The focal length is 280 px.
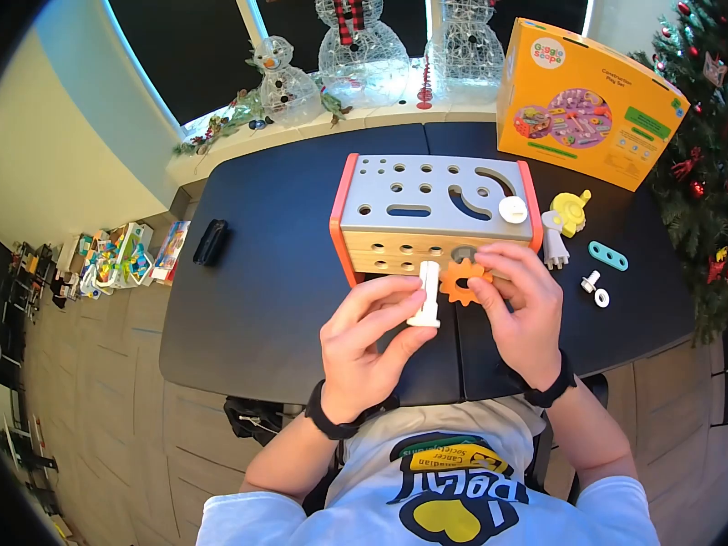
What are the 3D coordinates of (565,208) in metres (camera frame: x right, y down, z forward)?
(0.369, -0.118, 0.408)

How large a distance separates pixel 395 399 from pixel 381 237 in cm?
19.2

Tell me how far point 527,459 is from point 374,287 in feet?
1.579

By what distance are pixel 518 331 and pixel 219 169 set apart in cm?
81.9

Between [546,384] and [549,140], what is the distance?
50.4 cm

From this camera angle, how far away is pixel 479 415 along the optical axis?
1.350 feet

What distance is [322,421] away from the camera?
25.5 centimetres

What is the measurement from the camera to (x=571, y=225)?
15.73 inches

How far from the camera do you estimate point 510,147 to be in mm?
508

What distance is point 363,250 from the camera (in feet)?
1.180

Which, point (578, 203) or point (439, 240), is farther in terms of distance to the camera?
point (578, 203)

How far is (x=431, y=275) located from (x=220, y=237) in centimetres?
51.1

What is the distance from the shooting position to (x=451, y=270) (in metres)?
0.264

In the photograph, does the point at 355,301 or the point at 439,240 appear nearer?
the point at 355,301

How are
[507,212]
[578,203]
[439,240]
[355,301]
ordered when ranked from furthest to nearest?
1. [578,203]
2. [439,240]
3. [507,212]
4. [355,301]

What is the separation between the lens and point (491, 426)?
396 millimetres

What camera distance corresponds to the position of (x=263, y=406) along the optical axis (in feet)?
2.345

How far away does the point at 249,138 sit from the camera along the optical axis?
138.8cm

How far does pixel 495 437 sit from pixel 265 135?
1.617 metres

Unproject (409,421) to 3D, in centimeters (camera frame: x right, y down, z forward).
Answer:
(7.3, 25.4, 42.7)

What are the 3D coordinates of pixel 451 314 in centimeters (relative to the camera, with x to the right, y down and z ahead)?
(13.3, 6.4, 41.0)

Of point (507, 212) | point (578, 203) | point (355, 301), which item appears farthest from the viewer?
point (578, 203)
